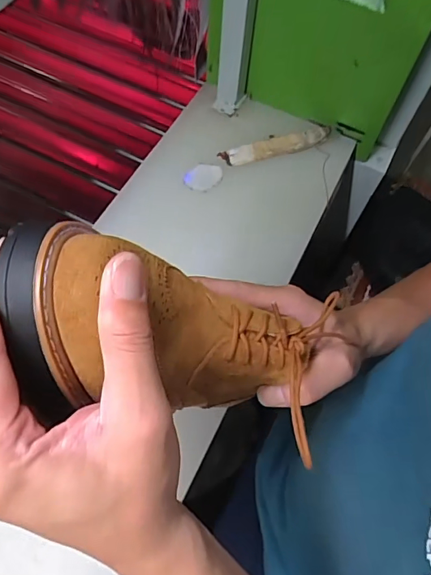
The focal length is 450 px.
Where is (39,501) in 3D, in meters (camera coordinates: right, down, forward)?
(-0.068, 0.082, 0.174)

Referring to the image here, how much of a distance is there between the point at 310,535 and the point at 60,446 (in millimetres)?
366

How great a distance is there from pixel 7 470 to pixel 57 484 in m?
0.02

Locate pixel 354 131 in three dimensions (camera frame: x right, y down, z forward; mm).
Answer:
(192, -216, 620)

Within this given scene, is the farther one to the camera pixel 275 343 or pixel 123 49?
pixel 123 49

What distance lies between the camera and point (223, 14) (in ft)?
1.88

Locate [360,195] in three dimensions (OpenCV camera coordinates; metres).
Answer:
(0.224, -0.142, 0.696)

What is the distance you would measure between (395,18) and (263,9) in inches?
5.82

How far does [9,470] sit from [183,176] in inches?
18.33

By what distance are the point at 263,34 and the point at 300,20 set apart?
4.6 centimetres

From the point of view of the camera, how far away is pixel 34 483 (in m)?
0.17

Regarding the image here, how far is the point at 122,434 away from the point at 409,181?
877 mm

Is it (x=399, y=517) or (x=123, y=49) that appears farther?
(x=123, y=49)

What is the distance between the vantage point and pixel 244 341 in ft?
0.88

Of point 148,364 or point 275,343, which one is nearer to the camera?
point 148,364

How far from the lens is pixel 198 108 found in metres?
0.66

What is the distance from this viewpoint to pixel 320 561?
0.45 m

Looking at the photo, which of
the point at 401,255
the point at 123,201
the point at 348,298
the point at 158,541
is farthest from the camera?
the point at 348,298

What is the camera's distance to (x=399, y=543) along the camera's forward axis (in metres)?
0.28

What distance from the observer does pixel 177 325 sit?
0.25 meters

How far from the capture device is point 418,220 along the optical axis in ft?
2.63

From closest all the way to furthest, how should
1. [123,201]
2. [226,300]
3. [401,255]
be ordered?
1. [226,300]
2. [123,201]
3. [401,255]

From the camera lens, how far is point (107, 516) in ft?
0.61
